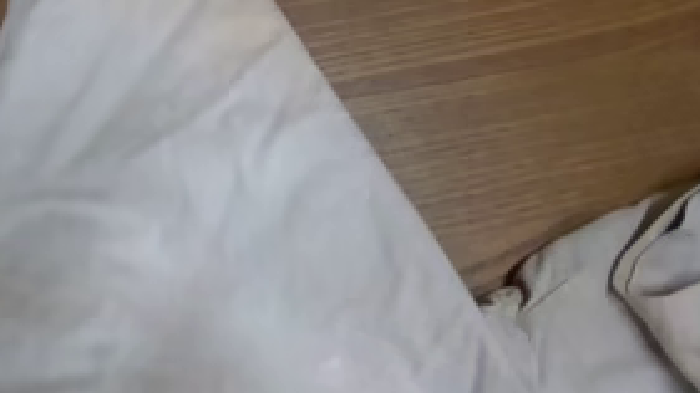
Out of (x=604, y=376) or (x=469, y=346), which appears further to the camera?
(x=604, y=376)

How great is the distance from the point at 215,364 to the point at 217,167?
0.091 m

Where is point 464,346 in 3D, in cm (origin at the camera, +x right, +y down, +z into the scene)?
(5.3, 7.0, 38.9)

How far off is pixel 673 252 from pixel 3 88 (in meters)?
0.349

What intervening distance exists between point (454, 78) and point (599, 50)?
9.1cm

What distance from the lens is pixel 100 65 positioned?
36.0 centimetres

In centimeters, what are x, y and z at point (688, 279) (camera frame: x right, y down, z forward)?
(18.3, 4.4, 45.2)

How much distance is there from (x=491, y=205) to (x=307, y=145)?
0.110 meters

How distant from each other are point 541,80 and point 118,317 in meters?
0.256

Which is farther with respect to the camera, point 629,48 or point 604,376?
point 629,48

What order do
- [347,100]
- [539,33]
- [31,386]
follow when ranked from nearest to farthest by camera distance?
[31,386]
[347,100]
[539,33]

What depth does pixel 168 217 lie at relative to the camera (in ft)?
1.217

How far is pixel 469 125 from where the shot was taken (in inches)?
17.11

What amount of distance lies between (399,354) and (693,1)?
28.1cm

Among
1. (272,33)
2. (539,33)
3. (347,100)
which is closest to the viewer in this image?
(272,33)

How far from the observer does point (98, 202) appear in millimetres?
358

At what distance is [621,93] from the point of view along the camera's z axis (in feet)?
1.516

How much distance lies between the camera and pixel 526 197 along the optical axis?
0.437 metres

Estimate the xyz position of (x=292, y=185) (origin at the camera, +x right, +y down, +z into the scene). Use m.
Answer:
(-0.027, -0.006, 0.383)

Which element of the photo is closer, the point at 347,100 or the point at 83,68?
the point at 83,68

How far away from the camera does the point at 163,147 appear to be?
1.203 ft

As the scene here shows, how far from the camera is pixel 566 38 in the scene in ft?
1.502

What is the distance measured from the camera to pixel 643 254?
0.439m
